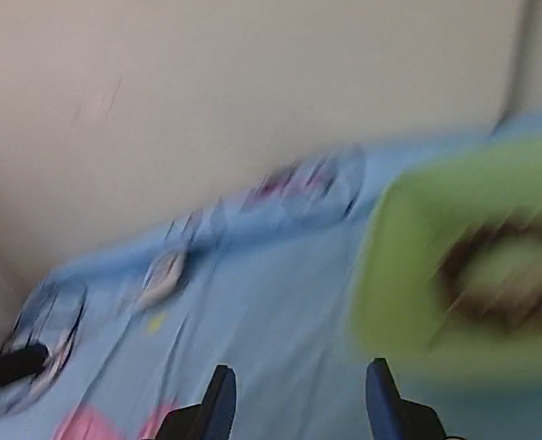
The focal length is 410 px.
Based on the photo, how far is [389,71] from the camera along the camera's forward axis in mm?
302

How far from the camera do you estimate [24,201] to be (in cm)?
57.2

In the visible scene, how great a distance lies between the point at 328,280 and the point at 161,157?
0.774ft

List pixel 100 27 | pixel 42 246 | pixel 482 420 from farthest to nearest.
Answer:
pixel 42 246 > pixel 100 27 > pixel 482 420

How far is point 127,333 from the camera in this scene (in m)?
0.408

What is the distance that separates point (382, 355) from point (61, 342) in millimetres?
469

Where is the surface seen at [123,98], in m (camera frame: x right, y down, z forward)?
(-0.157, -0.133, 0.399)

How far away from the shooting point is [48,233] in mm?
604

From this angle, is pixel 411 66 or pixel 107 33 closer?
pixel 411 66

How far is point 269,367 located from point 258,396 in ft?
0.081

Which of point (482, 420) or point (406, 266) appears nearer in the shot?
point (482, 420)

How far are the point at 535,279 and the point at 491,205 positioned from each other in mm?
69

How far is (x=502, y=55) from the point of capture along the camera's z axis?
25.7 centimetres

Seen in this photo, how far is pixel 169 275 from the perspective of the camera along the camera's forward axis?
17.24 inches

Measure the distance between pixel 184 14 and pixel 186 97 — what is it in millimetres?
85

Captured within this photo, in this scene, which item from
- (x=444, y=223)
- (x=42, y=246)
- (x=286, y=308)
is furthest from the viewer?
(x=42, y=246)

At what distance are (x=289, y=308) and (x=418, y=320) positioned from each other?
11.1cm

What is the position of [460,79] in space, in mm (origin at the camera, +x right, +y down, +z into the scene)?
(147, -117, 283)

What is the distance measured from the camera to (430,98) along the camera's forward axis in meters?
0.302

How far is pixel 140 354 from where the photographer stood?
36.5 centimetres

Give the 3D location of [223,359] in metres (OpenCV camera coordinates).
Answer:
(-0.039, 0.108, 0.301)

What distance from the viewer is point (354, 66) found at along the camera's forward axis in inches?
12.20

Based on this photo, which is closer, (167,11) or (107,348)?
(167,11)
